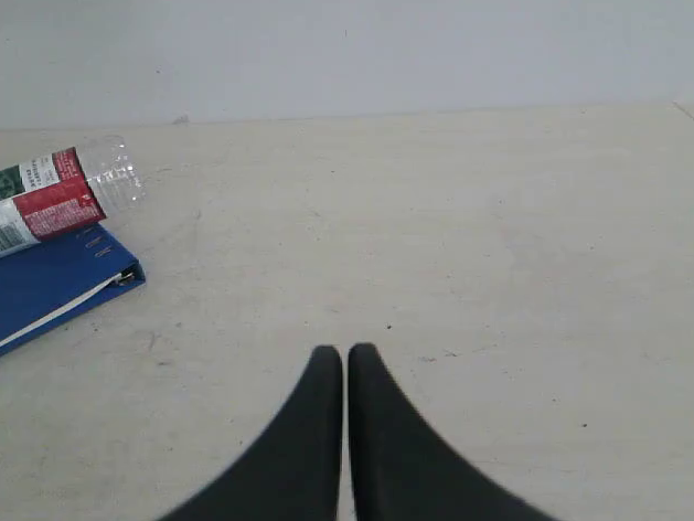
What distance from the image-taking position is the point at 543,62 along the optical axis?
626 millimetres

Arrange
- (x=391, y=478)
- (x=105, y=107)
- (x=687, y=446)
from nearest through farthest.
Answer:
(x=391, y=478) → (x=687, y=446) → (x=105, y=107)

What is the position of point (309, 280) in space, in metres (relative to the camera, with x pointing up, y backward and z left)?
(-0.016, -0.429, 0.030)

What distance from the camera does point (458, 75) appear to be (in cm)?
63.8

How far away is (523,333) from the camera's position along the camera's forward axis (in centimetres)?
37.5

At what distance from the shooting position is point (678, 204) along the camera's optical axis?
0.496m

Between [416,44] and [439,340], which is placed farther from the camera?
[416,44]

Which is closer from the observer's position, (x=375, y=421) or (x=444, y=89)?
(x=375, y=421)

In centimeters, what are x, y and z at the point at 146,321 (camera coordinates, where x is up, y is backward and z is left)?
(-4.4, -39.8, 14.5)

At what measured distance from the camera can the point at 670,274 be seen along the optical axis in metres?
0.419

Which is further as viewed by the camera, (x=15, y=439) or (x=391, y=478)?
(x=15, y=439)

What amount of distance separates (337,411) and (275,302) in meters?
0.323

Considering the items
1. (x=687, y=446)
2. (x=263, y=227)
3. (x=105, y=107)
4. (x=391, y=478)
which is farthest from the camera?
(x=105, y=107)

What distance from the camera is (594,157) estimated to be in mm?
578

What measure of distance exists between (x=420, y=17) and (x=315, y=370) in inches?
22.83

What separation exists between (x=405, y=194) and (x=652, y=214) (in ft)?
0.720

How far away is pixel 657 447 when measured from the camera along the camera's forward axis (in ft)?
0.992

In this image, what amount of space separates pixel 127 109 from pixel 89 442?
1.583ft

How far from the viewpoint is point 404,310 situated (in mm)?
398

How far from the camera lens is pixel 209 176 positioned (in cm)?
57.8

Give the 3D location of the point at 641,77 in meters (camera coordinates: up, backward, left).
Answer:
(0.215, -0.636, -0.346)

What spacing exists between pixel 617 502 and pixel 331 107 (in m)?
0.522

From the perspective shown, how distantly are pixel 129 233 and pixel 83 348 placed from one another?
142mm
